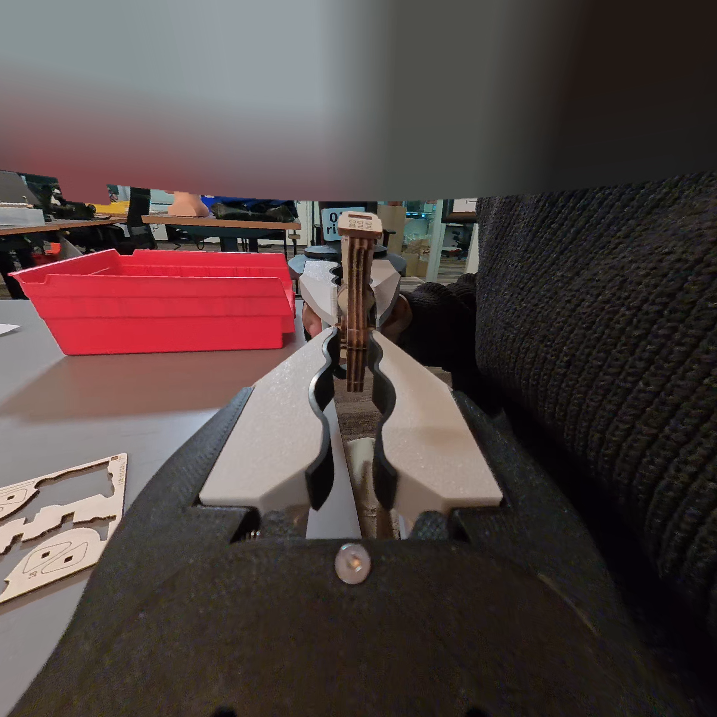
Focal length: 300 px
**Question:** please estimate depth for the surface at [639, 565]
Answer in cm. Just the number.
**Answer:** 14.6

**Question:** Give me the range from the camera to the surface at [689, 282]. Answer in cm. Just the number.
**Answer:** 9.9

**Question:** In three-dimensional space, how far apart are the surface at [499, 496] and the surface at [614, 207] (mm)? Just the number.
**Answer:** 149

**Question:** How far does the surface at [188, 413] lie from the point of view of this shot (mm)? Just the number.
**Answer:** 289

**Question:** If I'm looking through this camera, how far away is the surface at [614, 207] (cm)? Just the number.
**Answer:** 13.6

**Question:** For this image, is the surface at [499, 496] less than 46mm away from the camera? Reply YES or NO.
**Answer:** NO

